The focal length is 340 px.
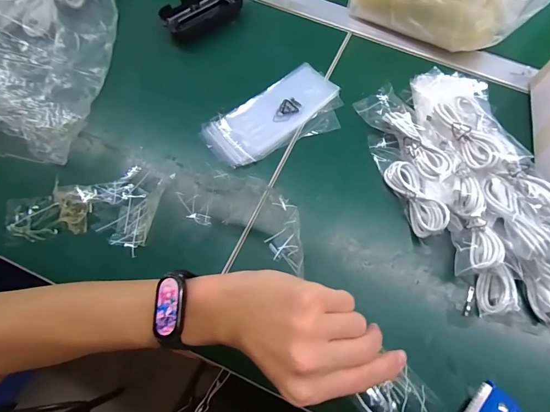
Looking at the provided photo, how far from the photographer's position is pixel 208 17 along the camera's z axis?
19.17 inches

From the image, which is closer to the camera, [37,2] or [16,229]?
[16,229]

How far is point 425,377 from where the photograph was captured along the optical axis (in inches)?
12.26

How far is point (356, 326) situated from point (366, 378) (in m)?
0.033

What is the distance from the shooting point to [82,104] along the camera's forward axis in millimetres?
405

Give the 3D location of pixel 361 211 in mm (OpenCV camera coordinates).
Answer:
(98, 7, 382)

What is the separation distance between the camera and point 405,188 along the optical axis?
0.358 metres

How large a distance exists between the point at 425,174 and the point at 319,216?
127 millimetres

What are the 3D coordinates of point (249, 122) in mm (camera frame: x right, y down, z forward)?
(-30, -103, 432)

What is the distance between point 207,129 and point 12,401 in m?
1.175

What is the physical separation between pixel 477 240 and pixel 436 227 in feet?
0.137

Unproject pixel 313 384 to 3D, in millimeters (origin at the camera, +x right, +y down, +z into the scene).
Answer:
(23, 105, 200)

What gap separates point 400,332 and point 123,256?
0.286m

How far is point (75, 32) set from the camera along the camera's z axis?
480mm

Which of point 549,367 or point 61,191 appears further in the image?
point 61,191

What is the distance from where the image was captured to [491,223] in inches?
13.07

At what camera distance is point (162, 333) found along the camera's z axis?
0.243m

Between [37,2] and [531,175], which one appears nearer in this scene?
[531,175]

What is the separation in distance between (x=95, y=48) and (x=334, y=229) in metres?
0.397

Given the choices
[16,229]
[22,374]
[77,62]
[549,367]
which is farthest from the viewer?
[22,374]

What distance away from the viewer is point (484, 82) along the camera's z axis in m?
0.418

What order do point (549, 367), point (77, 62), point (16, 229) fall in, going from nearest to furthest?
1. point (549, 367)
2. point (16, 229)
3. point (77, 62)

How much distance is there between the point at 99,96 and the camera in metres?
0.443
